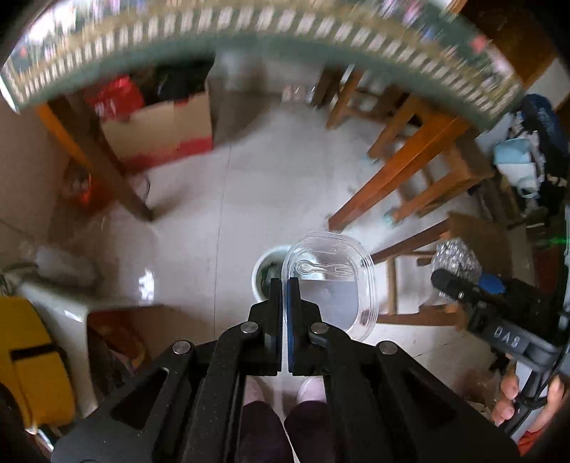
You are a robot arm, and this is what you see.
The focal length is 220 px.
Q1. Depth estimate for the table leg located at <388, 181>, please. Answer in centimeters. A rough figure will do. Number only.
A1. 44

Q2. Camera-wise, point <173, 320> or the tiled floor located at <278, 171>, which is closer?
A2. point <173, 320>

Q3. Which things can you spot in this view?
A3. Fringed tablecloth, wooden legs, cardboard box, black gripper, crumpled silvery item, feet, hand

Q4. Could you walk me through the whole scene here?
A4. The camera looks down under a table with a patterned, fringed cloth hanging over its edge, with wooden legs and pieces of furniture standing on a pale floor. A black gripper reaches in from the bottom, with a clear, round-edged piece in front of it and a crumpled silvery item near the dark device on the right. Someone's legs and feet show at the bottom, and a hand is at the lower right.

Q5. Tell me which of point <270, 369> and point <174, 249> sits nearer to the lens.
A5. point <270, 369>

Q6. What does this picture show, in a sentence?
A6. It shows a black gripper held over a pale floor beside a cloth-covered table, with wooden furniture around it and a person's feet below.

